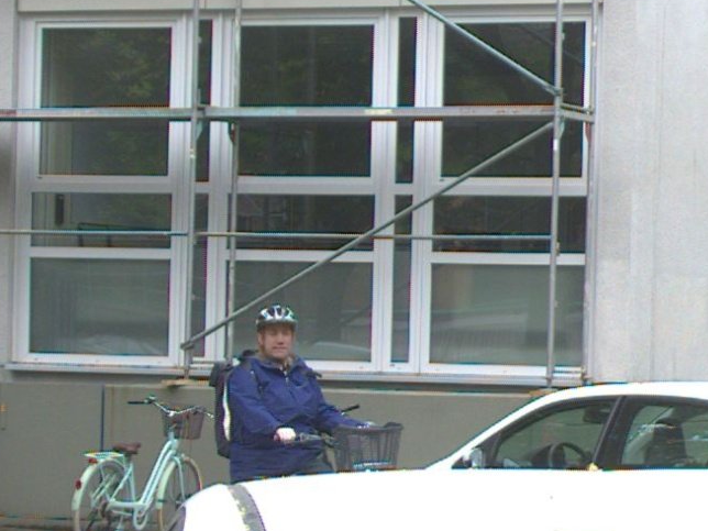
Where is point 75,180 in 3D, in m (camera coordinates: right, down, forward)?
(-2.31, -0.70, 31.42)

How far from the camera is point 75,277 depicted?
31591 mm

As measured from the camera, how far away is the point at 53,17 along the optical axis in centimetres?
3150

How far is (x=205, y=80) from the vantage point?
33943 millimetres

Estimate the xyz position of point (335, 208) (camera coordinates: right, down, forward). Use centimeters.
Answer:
(-18, -55, 3626)

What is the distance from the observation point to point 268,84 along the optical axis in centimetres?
3062

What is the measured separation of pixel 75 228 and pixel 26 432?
2432 mm

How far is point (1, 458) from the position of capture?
3028cm

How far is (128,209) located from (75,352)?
1.76m

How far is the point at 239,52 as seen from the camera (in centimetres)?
3453

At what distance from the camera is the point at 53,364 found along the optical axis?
31.4 m

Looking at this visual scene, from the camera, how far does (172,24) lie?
3110 cm

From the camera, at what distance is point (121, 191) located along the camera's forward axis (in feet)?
103

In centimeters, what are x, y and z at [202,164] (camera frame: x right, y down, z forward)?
(-136, -90, 3403)
